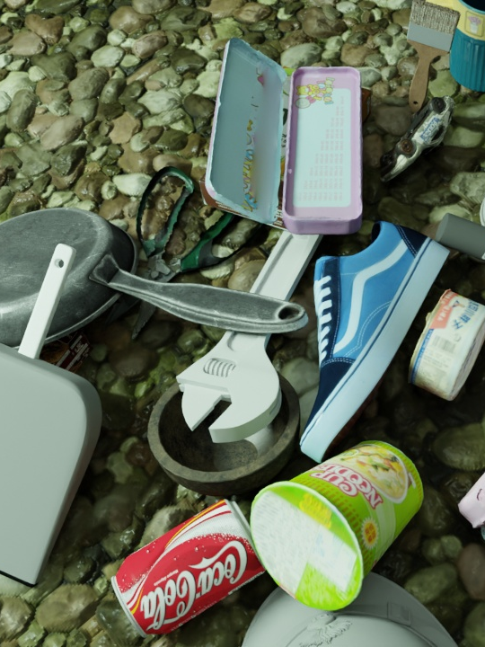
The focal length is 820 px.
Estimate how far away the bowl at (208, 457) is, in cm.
67.1
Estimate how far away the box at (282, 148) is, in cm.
77.7
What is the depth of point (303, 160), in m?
0.81
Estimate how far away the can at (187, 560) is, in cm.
62.0
